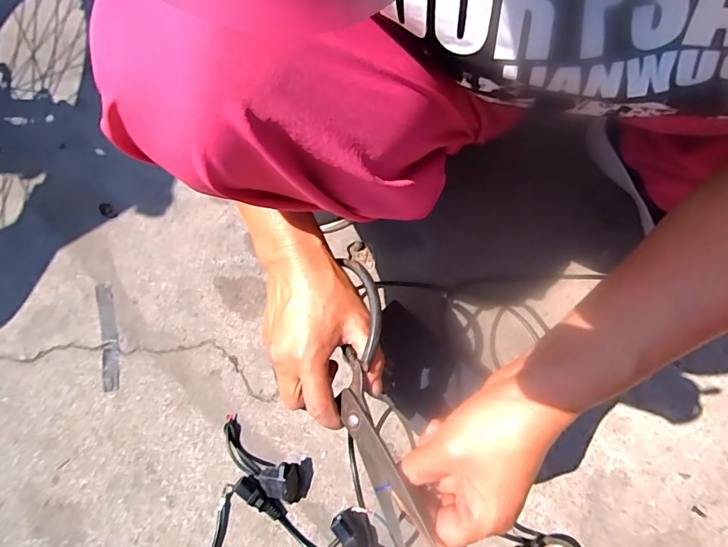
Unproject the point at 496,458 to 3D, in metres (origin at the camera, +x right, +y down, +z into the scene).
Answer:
(0.077, 0.106, 0.262)

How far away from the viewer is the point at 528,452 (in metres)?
0.264

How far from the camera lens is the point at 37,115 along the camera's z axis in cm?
63.2

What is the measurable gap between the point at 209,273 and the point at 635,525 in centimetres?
53.6

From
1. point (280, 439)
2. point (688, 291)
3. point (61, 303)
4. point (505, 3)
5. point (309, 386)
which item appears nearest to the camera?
point (505, 3)

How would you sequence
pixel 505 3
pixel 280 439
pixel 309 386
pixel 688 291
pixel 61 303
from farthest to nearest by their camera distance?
pixel 61 303 > pixel 280 439 > pixel 309 386 > pixel 688 291 > pixel 505 3

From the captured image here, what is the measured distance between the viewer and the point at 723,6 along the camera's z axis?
0.168 metres

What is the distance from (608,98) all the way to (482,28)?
2.53 inches

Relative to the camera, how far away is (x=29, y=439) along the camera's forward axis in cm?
49.6

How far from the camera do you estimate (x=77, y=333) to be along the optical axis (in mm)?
534

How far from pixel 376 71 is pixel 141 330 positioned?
45.4 cm

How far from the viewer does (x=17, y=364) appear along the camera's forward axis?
1.713 ft

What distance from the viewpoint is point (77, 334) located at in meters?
0.534

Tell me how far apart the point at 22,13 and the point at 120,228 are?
40.3 cm

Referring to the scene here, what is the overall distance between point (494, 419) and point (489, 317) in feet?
0.915

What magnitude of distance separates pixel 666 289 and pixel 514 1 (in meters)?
0.182

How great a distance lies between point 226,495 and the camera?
472 millimetres

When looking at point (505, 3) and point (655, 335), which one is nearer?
point (505, 3)

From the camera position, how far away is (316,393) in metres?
0.327

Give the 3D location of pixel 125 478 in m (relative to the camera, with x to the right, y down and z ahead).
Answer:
(-0.253, 0.218, 0.483)

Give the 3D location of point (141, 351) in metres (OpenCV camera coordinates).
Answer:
(-0.258, 0.090, 0.527)

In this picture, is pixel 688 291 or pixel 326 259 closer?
pixel 688 291

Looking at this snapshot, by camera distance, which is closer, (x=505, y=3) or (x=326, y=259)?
(x=505, y=3)
